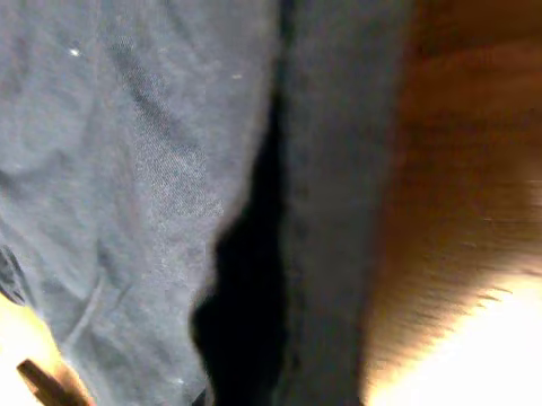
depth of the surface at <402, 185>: 10.4 centimetres.
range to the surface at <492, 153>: 8.6 centimetres.
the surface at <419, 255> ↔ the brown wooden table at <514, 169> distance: 3.6 centimetres.
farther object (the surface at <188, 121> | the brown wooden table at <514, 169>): The surface at <188, 121>.
